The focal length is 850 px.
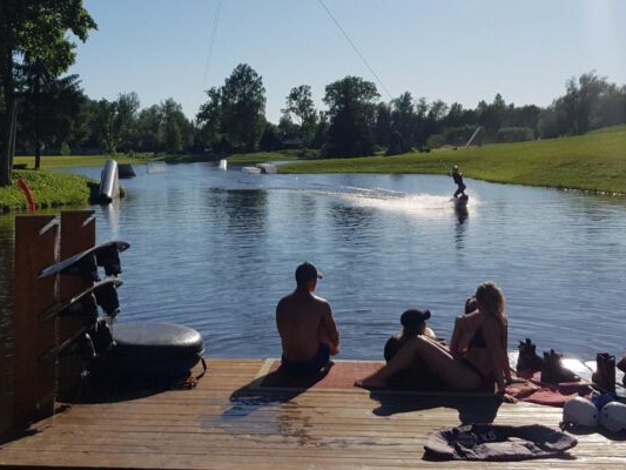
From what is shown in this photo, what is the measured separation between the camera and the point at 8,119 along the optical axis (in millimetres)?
52164

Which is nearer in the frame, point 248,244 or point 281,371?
point 281,371

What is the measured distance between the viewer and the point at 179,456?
7.36 meters

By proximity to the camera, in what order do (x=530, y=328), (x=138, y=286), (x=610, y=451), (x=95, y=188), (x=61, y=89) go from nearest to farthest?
(x=610, y=451) < (x=530, y=328) < (x=138, y=286) < (x=95, y=188) < (x=61, y=89)

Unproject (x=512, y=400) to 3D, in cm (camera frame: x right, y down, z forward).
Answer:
(212, 175, 905)

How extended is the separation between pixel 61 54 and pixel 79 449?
48.6m

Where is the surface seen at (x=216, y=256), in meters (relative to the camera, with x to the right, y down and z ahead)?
(-3.03, 0.68, 26.70)

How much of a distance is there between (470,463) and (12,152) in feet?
168

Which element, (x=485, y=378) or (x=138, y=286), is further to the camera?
(x=138, y=286)

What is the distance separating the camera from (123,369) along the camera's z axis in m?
9.57

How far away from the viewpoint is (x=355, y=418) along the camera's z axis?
8459 millimetres

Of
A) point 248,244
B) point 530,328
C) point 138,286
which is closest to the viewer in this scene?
point 530,328

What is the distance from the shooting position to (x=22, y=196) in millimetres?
49189

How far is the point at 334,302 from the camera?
61.7 feet

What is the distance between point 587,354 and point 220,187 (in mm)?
58392

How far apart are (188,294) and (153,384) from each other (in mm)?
10332

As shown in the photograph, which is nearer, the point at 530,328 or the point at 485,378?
the point at 485,378

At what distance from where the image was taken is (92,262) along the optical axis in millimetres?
9118

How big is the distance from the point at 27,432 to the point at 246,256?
18.4 metres

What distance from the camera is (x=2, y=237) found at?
3200 cm

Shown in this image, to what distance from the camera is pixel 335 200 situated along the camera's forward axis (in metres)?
54.7

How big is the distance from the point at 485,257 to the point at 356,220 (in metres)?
13.9

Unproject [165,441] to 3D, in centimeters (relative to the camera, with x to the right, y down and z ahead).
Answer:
(-136, 189, 777)
